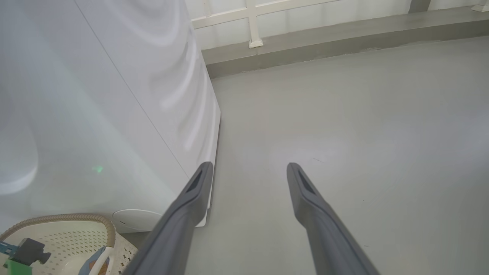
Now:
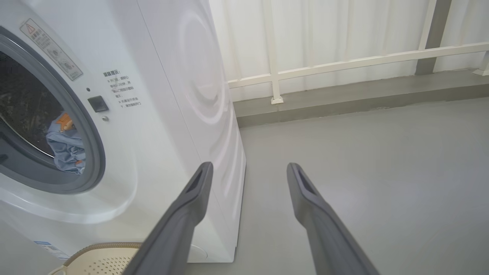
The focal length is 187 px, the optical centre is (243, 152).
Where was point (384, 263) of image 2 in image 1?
[376, 215]
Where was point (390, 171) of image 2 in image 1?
[381, 116]
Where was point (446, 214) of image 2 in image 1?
[442, 159]
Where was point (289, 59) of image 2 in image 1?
out of view
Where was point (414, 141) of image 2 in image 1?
[407, 84]
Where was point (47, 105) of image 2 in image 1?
out of view
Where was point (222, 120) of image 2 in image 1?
[177, 50]
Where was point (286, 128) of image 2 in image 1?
[267, 76]
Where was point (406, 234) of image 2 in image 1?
[400, 182]
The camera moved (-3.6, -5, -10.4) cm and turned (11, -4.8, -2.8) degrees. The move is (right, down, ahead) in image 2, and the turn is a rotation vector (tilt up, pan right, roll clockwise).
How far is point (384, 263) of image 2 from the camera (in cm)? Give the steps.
Same point in image 1: (376, 215)
Lens distortion: too large to triangulate
Depth ~ 43.4 cm
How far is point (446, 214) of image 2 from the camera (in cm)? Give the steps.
Same point in image 1: (442, 159)
Lens distortion: too large to triangulate
Depth ~ 49.0 cm
